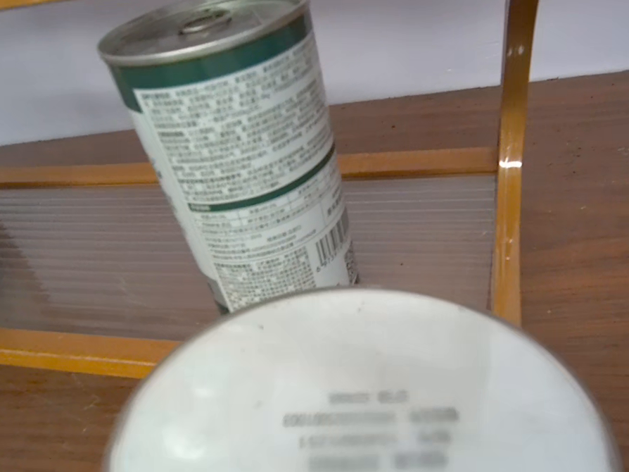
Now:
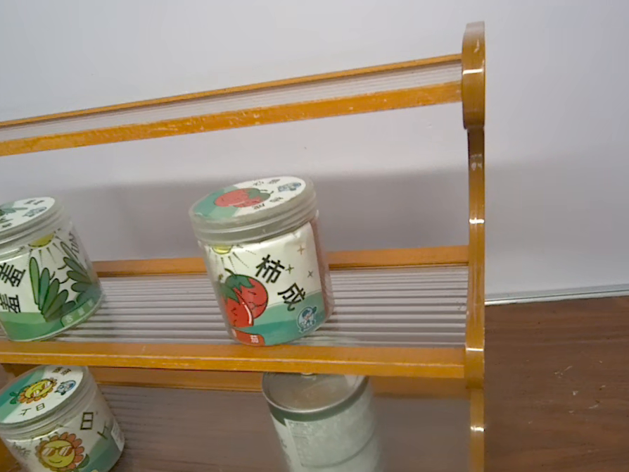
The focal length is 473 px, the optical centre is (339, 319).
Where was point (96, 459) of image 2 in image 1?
out of view
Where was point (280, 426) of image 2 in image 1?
[137, 119]
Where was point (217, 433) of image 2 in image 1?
[125, 240]
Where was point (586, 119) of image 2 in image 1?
out of view
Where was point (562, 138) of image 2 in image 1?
out of view
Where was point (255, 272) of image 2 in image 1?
out of view
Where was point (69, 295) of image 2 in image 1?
out of view
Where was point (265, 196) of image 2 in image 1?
out of view
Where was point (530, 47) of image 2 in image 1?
out of view
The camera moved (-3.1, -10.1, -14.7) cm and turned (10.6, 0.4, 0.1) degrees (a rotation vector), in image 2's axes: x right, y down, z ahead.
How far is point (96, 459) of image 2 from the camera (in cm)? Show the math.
In image 1: out of view, so can't triangulate
Depth by eye ~ 44.4 cm
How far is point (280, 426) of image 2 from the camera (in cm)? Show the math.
In image 1: (137, 119)
Lens distortion: small, but non-square pixels can throw off triangulation
Depth by eye ~ 32.3 cm
